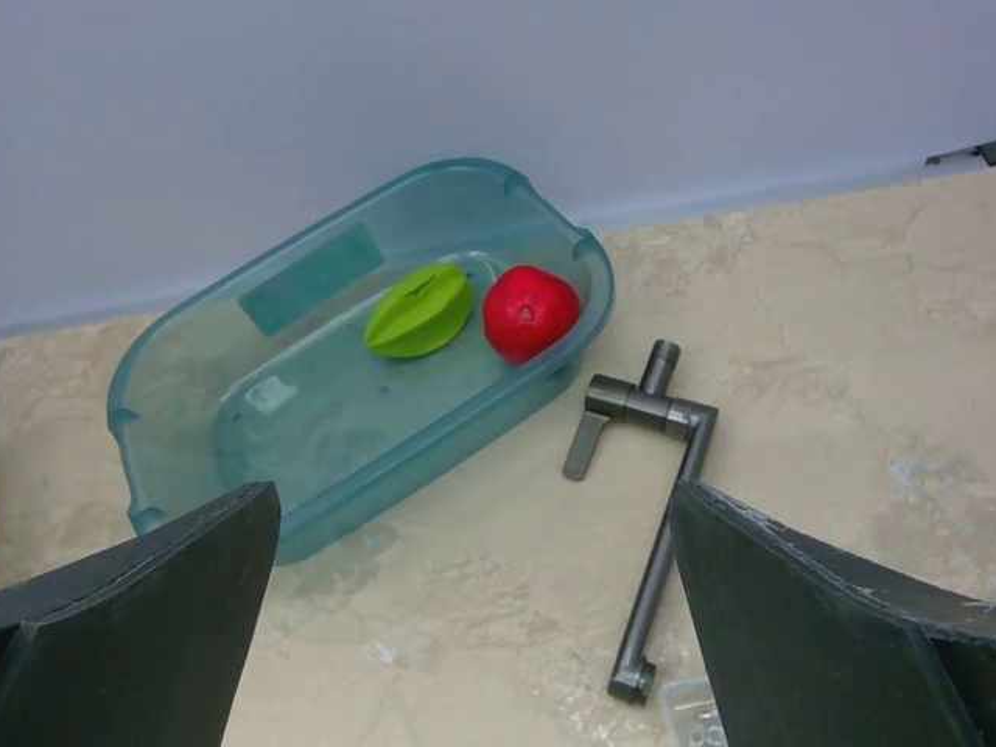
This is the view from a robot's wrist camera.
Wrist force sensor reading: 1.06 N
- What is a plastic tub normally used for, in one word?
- Storage
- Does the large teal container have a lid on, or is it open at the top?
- Open at the top
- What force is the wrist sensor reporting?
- 1.06 N
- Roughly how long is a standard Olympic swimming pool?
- An Olympic swimming pool is 50 metres long.
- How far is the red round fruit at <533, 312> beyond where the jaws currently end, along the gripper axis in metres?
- 0.275 meters
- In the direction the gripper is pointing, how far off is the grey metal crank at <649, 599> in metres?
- 0.092 meters
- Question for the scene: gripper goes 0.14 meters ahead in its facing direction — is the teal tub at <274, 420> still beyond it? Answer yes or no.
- yes
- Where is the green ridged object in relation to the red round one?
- Next to it, on its left
